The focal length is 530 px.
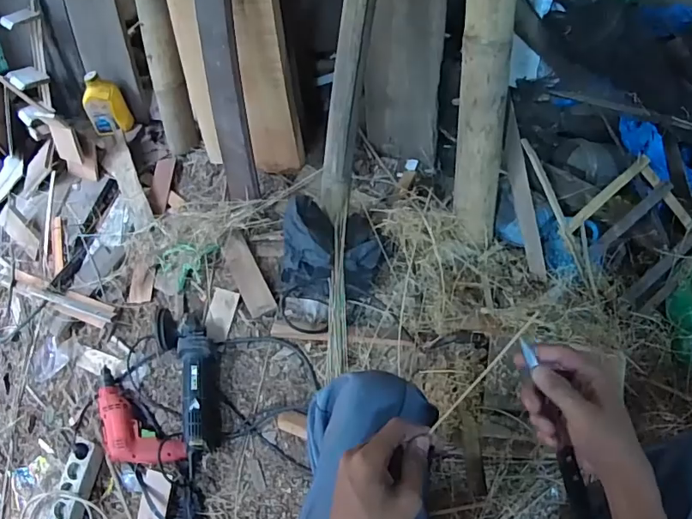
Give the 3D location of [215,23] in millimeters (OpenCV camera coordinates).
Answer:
(-255, -426, 886)

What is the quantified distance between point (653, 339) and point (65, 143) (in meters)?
1.432

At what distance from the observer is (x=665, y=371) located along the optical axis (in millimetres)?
829

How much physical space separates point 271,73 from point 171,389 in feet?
2.178

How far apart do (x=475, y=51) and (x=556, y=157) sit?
43.9 cm

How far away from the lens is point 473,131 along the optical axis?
87.3 centimetres

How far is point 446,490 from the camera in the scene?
2.719ft

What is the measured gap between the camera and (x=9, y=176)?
4.293 feet

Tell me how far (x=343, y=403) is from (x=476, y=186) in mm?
571

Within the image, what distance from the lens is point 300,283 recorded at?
1042 millimetres

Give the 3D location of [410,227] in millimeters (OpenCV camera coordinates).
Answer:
(122, -60, 1001)

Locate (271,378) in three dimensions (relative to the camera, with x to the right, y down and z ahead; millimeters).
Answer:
(-147, 225, 988)

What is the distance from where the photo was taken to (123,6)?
1294 millimetres

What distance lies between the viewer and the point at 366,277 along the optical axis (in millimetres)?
1032

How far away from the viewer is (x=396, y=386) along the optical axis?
505mm

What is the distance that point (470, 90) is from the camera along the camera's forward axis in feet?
2.731

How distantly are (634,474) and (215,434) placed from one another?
0.760 meters
